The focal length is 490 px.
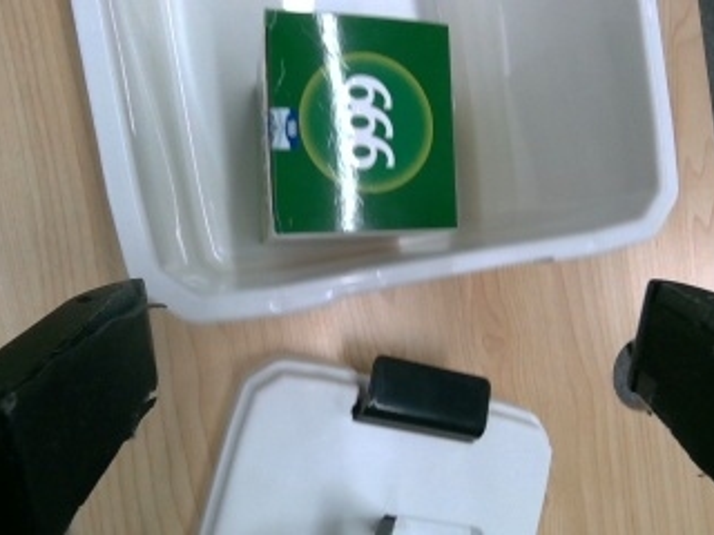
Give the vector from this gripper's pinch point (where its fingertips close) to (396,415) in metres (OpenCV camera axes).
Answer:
(0.012, 0.066, 0.126)

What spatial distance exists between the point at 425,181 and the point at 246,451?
15.1 centimetres

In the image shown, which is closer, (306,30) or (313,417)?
(306,30)

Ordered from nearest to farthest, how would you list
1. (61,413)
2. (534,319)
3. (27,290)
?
(61,413) < (27,290) < (534,319)

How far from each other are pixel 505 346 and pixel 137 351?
0.817 feet

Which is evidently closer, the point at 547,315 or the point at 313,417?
the point at 313,417

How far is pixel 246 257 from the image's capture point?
25.3 cm

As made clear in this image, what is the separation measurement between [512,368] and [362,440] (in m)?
0.11

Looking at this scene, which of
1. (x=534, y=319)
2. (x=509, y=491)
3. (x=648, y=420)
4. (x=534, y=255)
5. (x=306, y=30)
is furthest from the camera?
(x=648, y=420)

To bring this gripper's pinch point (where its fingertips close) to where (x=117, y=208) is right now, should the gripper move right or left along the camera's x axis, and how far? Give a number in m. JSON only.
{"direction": "left", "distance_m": 0.067}

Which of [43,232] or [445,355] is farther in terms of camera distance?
[445,355]

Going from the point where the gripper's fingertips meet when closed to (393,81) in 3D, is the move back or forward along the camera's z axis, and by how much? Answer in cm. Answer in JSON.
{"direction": "forward", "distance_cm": 8.2}

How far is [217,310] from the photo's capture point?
124mm

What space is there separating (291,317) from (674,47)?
30.9 cm

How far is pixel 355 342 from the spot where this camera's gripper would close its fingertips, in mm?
163

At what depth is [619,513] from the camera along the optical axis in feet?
1.03

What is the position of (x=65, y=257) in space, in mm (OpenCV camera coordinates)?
(-144, -5, 236)

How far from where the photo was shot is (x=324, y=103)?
0.19 m

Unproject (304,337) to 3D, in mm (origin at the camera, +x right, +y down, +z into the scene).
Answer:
(-29, 38, 265)

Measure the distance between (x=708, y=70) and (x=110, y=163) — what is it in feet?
4.48

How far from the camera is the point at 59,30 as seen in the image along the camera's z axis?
0.23 meters

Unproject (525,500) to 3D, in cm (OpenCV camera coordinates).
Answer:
(9.3, 12.9, 26.8)

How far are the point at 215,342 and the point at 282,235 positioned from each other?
0.316 feet

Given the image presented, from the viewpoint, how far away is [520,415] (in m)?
0.27

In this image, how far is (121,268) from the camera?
242 millimetres

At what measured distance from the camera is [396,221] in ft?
0.64

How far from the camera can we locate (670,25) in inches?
12.70
